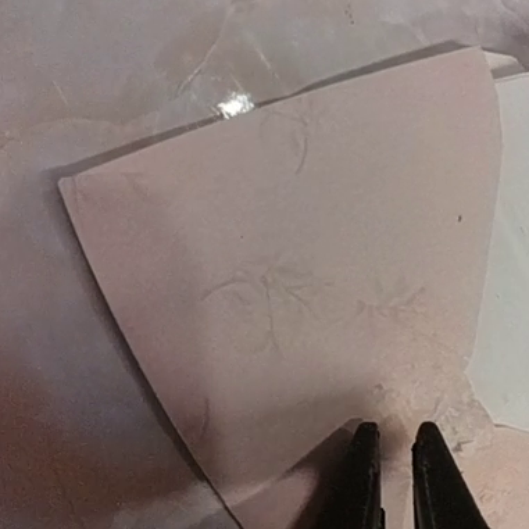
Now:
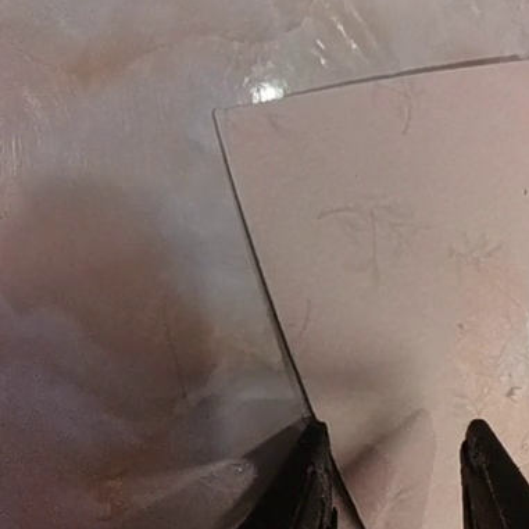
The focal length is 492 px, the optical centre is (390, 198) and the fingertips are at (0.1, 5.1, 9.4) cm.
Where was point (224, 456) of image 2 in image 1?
out of view
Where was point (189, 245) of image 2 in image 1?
[60, 374]
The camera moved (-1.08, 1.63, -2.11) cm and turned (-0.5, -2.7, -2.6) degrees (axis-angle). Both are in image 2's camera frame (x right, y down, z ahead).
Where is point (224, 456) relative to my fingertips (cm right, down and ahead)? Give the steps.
In image 1: out of view, so can't triangulate
Depth ~ 8.2 cm
Right of the camera ~ -3.2 cm
Down from the camera ~ 5.0 cm
From the fingertips = (right, down, depth) - fingertips = (-3.2, 5.0, 8.2) - (0.1, 5.1, 9.4) = (-3.3, -0.1, -1.2) cm
Would the fingertips close on that exact spot? maybe
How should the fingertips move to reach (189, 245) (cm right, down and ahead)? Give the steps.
In image 1: (60, 374)
Lens distortion: too large to triangulate
Depth ~ 8.2 cm
Right of the camera ~ -3.6 cm
Down from the camera ~ 0.8 cm
From the fingertips = (right, down, depth) - fingertips = (-3.6, 0.8, 8.2) - (0.1, 5.1, 9.4) = (-3.7, -4.3, -1.2) cm
Would the fingertips close on that exact spot? no
